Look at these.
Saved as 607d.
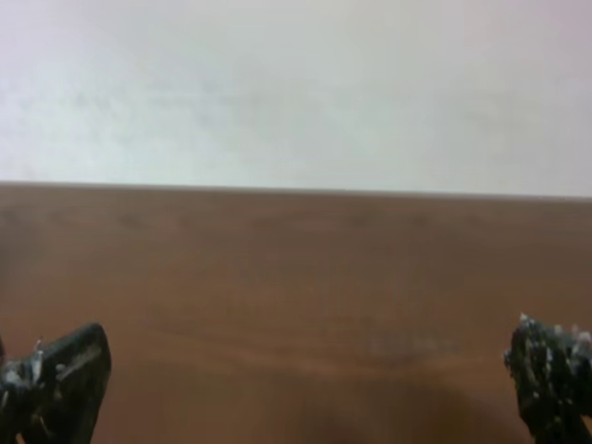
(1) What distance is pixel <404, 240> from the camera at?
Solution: roughly 0.495 m
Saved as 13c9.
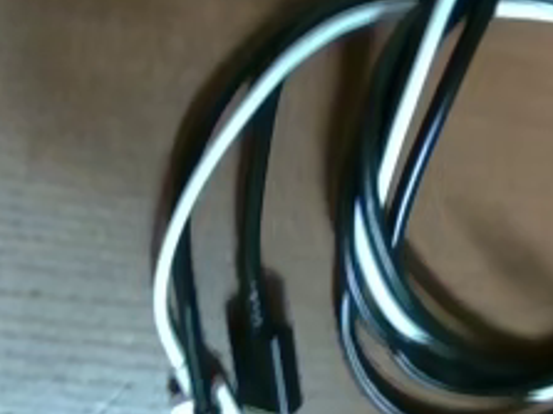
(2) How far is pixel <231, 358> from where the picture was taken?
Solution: roughly 0.187 m
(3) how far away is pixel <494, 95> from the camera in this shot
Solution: roughly 0.189 m
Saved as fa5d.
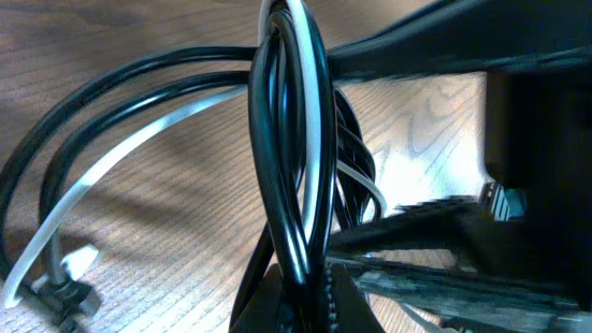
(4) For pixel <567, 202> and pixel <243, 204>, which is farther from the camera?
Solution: pixel <243, 204>
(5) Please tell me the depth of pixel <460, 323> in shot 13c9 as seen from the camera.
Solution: roughly 0.199 m
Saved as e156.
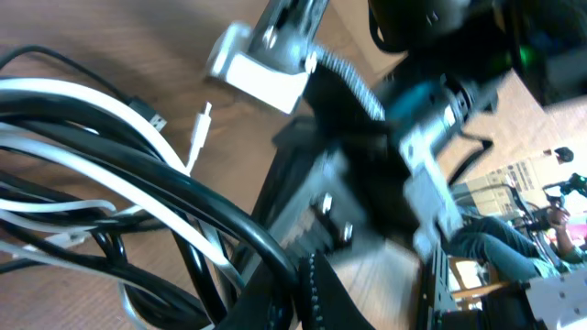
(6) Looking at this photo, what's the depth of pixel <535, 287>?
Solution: roughly 0.345 m
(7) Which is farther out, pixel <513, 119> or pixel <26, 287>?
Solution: pixel <513, 119>
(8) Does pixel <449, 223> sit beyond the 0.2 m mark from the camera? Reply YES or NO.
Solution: NO
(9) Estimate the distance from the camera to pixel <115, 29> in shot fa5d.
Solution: roughly 0.195 m
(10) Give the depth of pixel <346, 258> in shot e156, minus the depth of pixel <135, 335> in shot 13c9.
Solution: -0.035 m
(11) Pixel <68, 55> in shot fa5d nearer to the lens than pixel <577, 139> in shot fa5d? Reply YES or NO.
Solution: NO
